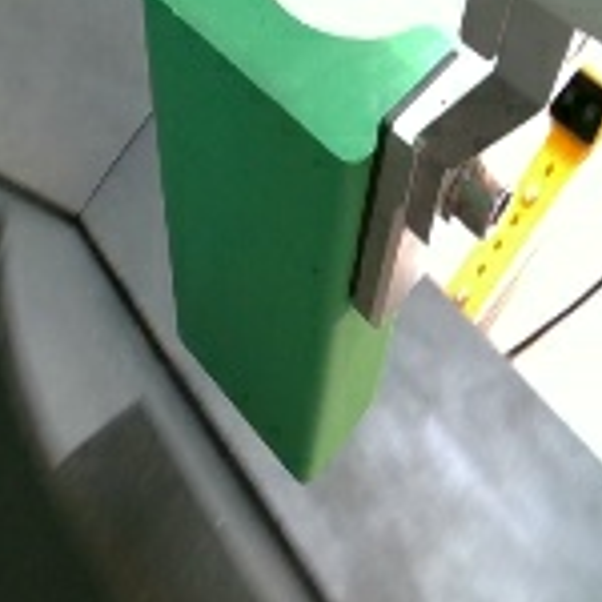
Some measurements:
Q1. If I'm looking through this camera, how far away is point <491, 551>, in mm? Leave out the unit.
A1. 370

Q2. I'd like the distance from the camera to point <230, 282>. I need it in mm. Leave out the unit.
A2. 158

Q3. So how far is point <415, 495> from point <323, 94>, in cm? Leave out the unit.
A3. 29.5

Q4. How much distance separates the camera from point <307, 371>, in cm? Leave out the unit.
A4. 15.1

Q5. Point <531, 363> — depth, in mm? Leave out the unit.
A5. 544

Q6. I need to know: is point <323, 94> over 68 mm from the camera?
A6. Yes.

